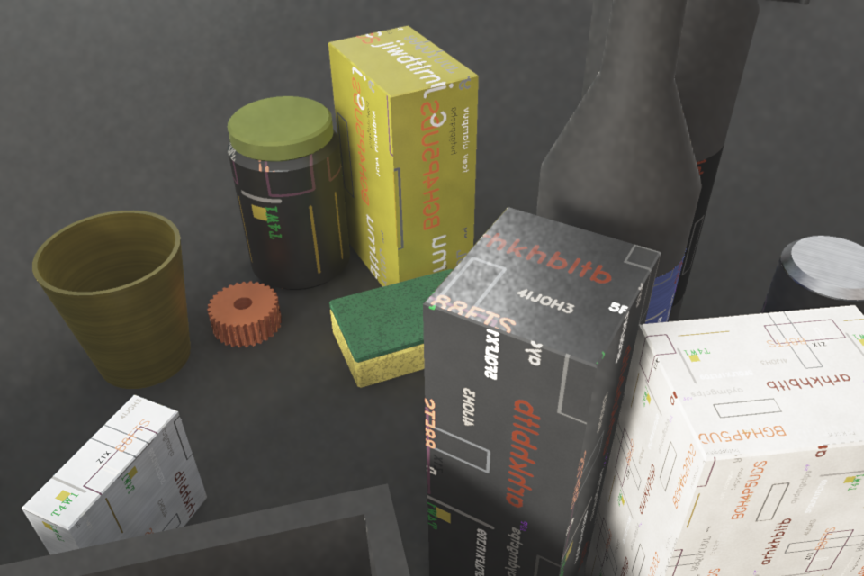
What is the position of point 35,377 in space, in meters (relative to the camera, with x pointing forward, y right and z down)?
(0.523, -0.273, 0.062)

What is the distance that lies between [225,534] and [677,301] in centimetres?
34.2

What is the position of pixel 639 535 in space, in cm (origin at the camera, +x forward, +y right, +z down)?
(31.2, 8.5, 10.2)

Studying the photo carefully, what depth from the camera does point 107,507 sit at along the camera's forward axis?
364 millimetres

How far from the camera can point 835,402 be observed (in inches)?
10.20

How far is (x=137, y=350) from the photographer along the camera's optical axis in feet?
1.596

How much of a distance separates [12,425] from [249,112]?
26.2 centimetres

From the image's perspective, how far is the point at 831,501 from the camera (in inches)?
10.48

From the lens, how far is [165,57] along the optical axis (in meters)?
0.943

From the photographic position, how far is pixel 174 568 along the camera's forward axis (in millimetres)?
290

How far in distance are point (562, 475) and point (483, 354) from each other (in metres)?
0.061

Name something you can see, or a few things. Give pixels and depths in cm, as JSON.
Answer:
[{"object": "jar", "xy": [290, 191], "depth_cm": 52.8}, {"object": "box", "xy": [405, 152], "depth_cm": 49.1}]

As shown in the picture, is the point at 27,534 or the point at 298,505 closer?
the point at 298,505

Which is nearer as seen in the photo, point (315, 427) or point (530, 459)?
point (530, 459)

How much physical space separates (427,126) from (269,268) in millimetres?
174

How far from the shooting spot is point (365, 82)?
19.25 inches

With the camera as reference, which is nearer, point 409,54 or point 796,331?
point 796,331

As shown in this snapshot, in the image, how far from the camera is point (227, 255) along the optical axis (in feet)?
2.060
